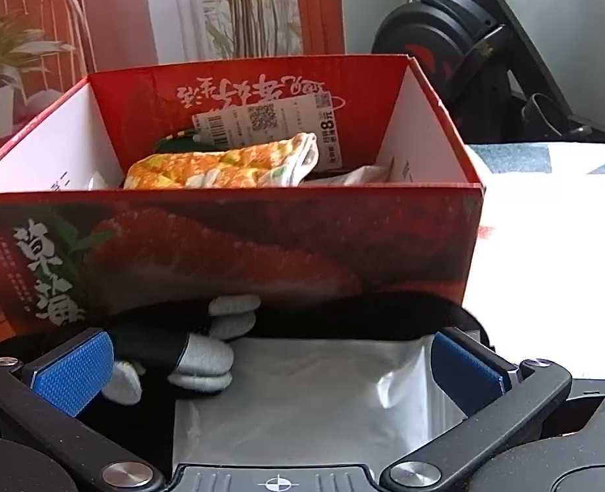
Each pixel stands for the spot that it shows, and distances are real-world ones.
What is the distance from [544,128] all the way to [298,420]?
0.641 m

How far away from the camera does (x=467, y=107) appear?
1054 mm

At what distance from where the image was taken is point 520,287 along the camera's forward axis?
355 millimetres

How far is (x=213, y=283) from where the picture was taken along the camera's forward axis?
0.876ft

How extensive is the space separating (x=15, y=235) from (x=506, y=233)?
38.4cm

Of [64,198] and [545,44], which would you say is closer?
[64,198]

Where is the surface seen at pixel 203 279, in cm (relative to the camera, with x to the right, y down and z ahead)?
(-5.4, 1.9, 26.6)

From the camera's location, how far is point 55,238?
25.6 centimetres

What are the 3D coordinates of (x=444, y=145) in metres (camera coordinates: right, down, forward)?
(0.087, -0.060, 0.285)

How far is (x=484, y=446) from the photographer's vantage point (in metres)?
0.067

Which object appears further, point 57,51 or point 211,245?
point 57,51

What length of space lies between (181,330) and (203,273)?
0.036 meters

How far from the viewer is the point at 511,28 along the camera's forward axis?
873 mm

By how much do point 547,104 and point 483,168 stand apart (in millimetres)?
343

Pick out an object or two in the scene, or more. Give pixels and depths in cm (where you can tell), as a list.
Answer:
- orange patterned cloth (224,161): 38.2 cm
- clear plastic packet (309,401)
- exercise bike (505,18): 87.8 cm
- red cardboard box (230,243): 24.9 cm

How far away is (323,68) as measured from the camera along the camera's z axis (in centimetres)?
41.4

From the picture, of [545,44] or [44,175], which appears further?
[545,44]

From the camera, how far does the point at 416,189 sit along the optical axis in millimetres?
226
